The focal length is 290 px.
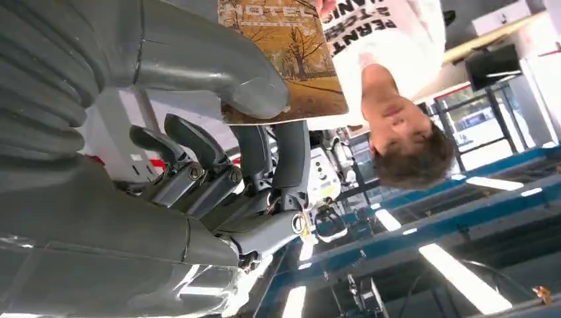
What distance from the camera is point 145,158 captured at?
128.6cm

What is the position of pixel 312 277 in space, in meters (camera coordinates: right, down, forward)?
(0.456, 1.681, 4.107)

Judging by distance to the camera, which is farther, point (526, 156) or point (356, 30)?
point (526, 156)

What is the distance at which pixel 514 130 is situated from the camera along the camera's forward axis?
5036mm

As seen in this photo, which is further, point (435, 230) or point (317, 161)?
point (435, 230)

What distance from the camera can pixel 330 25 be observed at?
2.840 feet

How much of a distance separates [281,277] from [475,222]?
274.3 centimetres

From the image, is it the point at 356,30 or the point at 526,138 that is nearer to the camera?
the point at 356,30

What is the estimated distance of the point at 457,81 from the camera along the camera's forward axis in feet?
8.404

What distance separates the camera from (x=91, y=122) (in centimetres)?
117.4

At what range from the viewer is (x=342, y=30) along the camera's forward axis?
85.0 cm

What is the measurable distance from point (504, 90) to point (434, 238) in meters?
3.149

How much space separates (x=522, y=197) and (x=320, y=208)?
324.4 cm

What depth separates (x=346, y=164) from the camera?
2142mm

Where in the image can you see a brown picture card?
(291, 63)

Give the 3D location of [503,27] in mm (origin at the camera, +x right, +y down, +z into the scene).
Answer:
(1672, -1001, 2125)

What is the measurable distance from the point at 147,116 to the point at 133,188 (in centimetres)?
81.4

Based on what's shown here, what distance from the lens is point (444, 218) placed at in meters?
3.805
